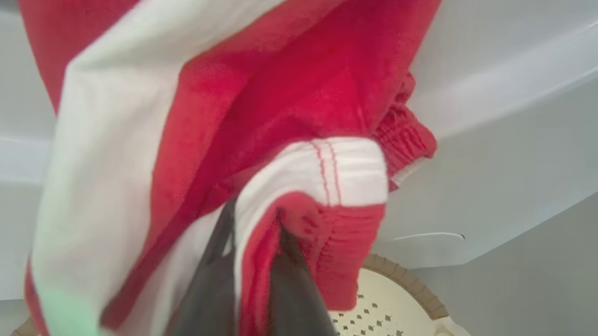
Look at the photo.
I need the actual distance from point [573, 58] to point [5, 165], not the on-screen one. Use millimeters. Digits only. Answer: 279
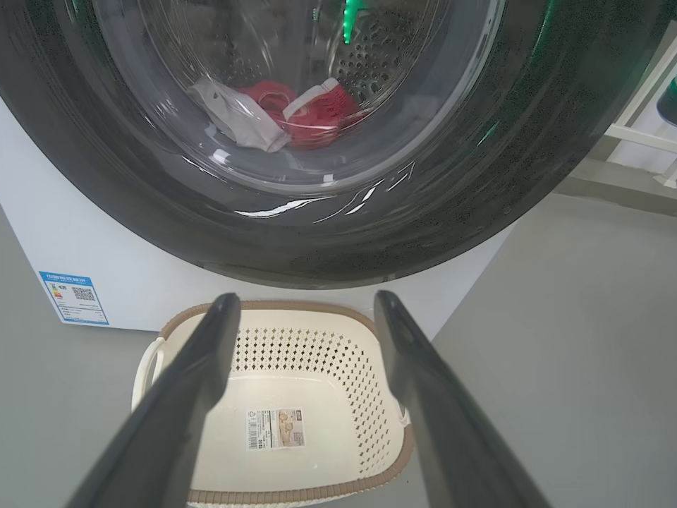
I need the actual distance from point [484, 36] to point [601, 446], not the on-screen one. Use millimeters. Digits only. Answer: 692
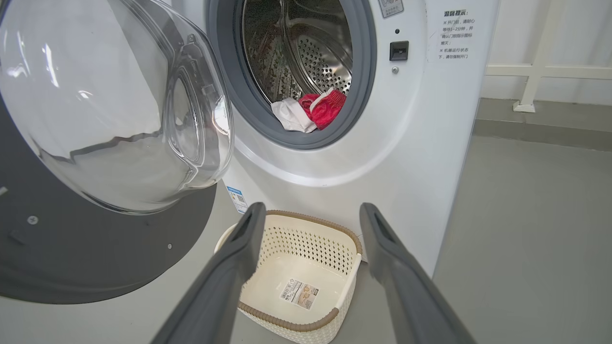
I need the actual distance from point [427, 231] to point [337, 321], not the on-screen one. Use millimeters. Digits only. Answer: 236
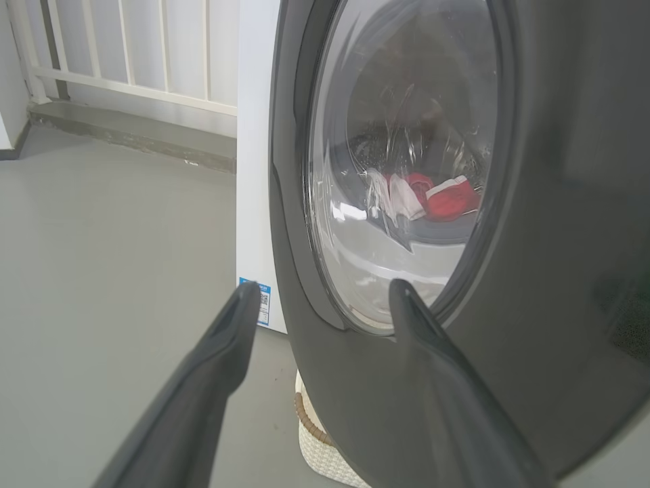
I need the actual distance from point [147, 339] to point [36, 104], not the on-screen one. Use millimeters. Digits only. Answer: 1631
